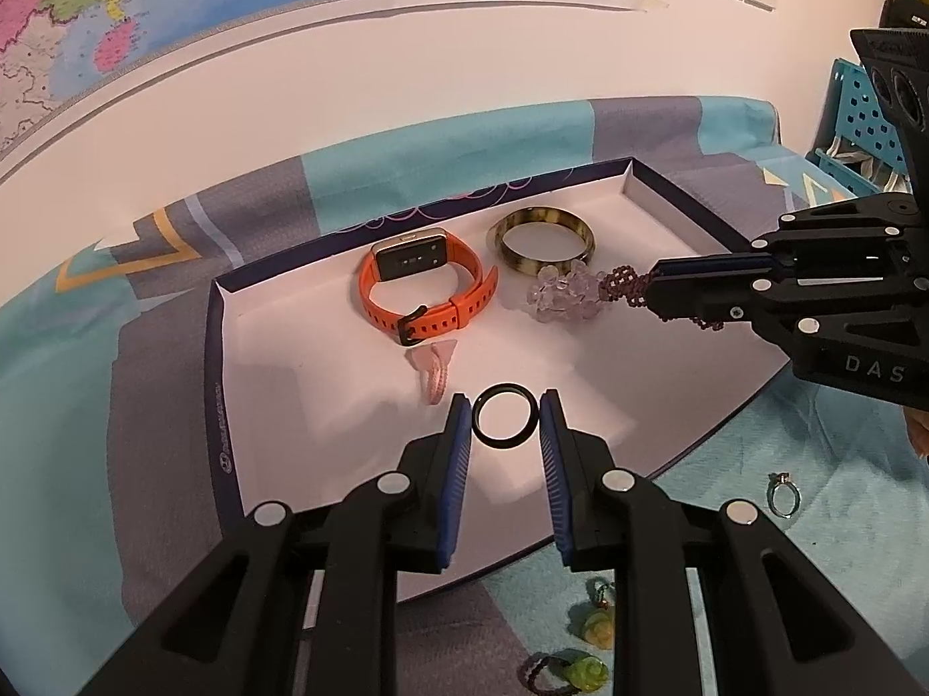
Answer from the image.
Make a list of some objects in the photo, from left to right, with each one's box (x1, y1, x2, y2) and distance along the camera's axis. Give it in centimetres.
- white shallow box: [222, 165, 786, 599], 17.4 cm
- orange smartwatch: [358, 228, 498, 347], 22.5 cm
- pink hair tie: [407, 339, 456, 405], 18.6 cm

